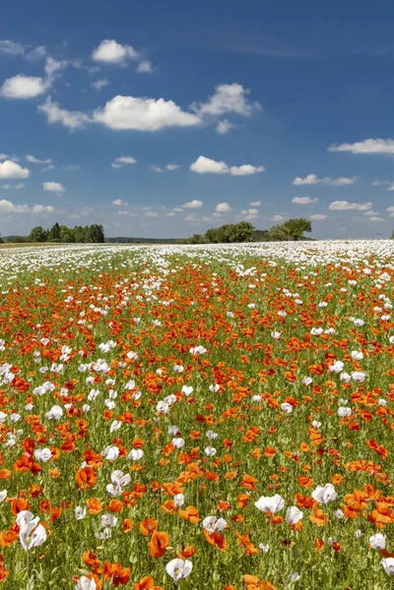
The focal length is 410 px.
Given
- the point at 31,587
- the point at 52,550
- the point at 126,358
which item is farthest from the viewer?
the point at 126,358

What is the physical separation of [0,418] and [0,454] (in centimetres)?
74

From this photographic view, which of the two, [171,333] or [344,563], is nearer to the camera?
[344,563]

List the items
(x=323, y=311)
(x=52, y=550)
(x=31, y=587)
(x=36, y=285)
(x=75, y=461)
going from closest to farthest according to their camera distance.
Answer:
(x=31, y=587)
(x=52, y=550)
(x=75, y=461)
(x=323, y=311)
(x=36, y=285)

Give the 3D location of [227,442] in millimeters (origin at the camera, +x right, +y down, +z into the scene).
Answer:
(235, 1159, 3172)

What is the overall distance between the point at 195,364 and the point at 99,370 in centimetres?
196

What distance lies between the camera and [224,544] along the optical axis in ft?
6.81

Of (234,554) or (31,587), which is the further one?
(234,554)

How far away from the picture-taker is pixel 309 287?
36.2ft

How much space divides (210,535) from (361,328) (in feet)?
24.7

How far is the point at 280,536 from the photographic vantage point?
9.93ft

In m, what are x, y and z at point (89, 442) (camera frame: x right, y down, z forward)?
(-1.13, 1.55, 4.25)

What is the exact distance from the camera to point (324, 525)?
9.52ft

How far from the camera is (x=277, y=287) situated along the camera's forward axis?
12367mm

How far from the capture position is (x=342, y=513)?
291 cm

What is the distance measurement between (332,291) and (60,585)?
10755mm

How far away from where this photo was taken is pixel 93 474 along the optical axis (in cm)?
244

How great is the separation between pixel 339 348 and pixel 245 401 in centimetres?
270

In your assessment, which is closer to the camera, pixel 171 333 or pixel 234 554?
pixel 234 554

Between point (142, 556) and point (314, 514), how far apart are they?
1.20 meters

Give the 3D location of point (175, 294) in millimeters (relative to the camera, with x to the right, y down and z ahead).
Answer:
(-503, -12, 9641)

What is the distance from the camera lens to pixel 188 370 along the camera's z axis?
16.2ft

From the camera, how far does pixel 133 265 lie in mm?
20562
